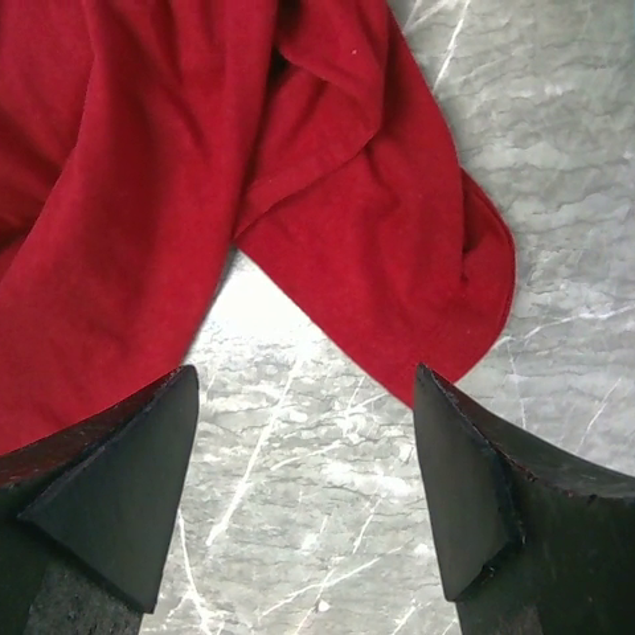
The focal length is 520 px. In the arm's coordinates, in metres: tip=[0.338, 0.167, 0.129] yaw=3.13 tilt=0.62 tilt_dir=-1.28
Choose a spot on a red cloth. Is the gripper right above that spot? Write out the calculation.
Red cloth: pixel (89, 148)
Spot straight below the gripper: (361, 288)
Gap right in the picture ≈ -0.108 m
Gap up in the picture ≈ 0.066 m
Picture right, in the arm's axes = (cos(yaw), sin(yaw)) = (cos(3.13), sin(3.13)) = (-1.000, 0.012)
Picture up, in the arm's axes = (-sin(yaw), cos(yaw)) = (-0.012, -1.000)
Move = gap right · picture right + gap up · picture up = -0.108 · (-1.000, 0.012) + 0.066 · (-0.012, -1.000) = (0.107, -0.067) m
Target = tip + move = (0.338, 0.167) + (0.107, -0.067) = (0.445, 0.100) m
Distance to move = √(0.107² + (-0.067)²) = 0.126 m
Lined up (within 0.02 m)? 0.126 ≥ 0.02, so no
